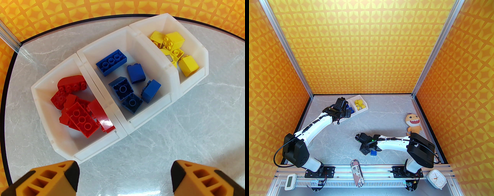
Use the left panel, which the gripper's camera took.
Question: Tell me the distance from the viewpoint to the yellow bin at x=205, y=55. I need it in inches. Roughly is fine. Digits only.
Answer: 9

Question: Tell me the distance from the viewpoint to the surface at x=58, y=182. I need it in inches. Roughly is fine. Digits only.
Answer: 2

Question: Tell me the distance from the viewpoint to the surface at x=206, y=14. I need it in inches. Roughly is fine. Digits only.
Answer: 12

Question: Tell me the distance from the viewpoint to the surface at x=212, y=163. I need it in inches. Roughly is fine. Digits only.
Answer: 9

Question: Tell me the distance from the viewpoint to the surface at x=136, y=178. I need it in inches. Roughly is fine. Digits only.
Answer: 9

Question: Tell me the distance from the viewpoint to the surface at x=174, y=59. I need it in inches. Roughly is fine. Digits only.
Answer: 11

